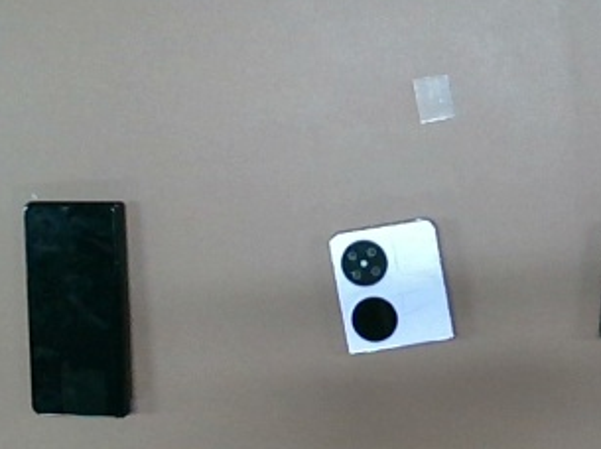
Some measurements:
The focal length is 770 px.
Query: In the real world, how wide is the phone at [73, 239]? Use a full sentence.
Result: The width across the phone at [73, 239] works out to 8 centimetres.
